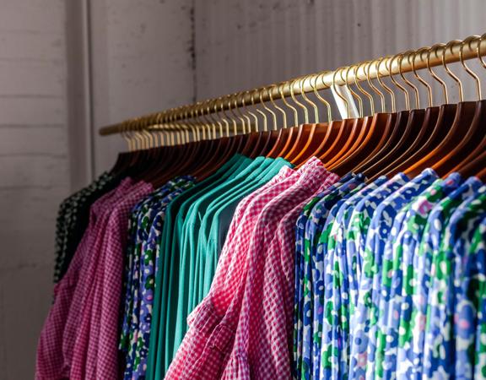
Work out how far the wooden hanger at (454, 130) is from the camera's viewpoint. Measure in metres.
1.34 metres.
